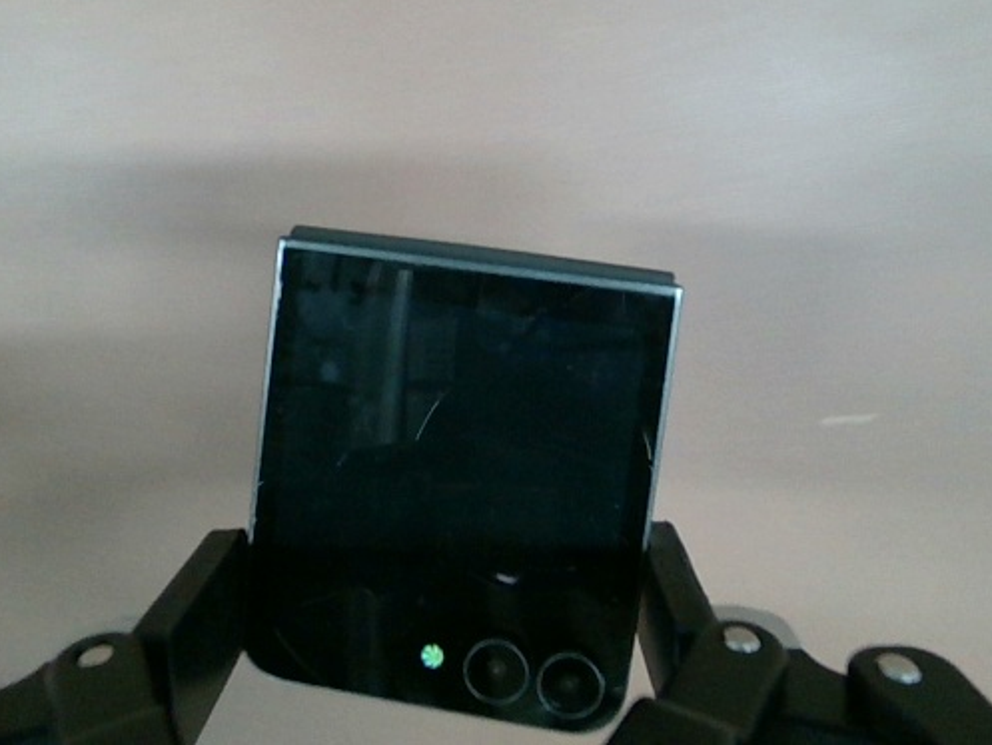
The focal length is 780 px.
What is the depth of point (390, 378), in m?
0.135
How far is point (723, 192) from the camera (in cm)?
25.5
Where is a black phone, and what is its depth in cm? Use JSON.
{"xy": [468, 394], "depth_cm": 13.4}
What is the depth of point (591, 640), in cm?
13.2
